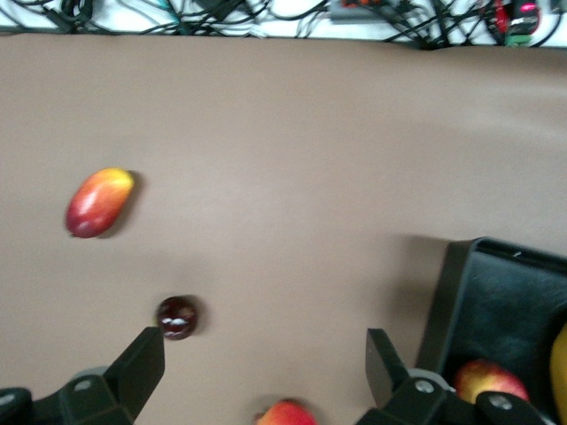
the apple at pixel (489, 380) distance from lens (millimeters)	395
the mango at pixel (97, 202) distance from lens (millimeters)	480
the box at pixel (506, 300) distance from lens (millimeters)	450
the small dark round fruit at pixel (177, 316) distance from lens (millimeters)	464
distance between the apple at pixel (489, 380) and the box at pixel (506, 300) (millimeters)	111
